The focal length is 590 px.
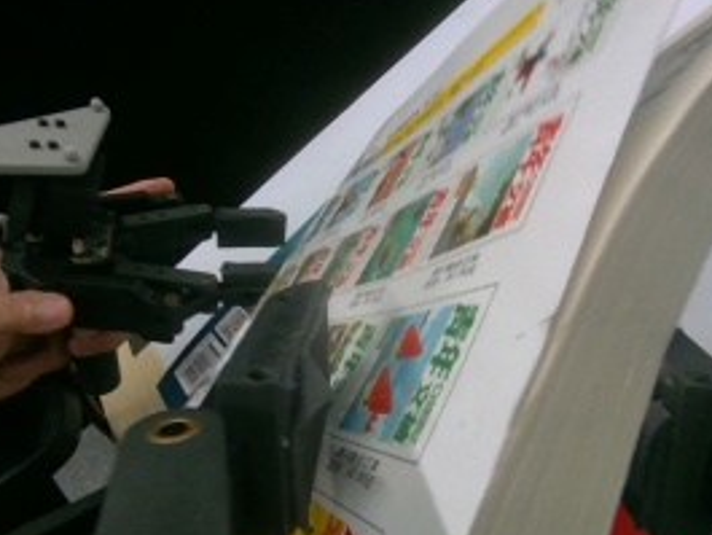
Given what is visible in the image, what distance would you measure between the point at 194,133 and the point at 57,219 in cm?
104.3

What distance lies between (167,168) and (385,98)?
828mm

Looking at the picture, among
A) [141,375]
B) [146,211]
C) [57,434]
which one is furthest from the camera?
[141,375]

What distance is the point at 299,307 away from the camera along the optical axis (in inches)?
3.86

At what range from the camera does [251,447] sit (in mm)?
74

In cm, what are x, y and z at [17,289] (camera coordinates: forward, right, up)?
(28.0, -15.6, -1.0)

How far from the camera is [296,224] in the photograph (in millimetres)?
474

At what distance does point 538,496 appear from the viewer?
63 mm

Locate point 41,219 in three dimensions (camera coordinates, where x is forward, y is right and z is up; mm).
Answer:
(271, -140, 21)

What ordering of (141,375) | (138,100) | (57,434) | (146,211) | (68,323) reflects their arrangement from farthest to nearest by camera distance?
(138,100) > (141,375) > (57,434) > (146,211) > (68,323)

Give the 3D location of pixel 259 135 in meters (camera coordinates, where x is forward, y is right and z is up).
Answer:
(1.337, -0.214, 0.294)

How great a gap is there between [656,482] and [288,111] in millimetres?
1353

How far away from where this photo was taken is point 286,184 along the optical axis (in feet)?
1.761

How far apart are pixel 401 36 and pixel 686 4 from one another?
1.123 m

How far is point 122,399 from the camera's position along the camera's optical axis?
1.454 ft

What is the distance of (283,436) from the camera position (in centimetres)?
7.4

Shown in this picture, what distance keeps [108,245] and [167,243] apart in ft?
0.146

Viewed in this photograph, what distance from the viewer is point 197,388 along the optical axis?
323 millimetres

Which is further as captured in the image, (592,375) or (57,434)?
(57,434)

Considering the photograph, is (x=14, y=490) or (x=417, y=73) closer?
(x=14, y=490)

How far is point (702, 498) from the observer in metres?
0.070

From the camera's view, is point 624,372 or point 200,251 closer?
point 624,372
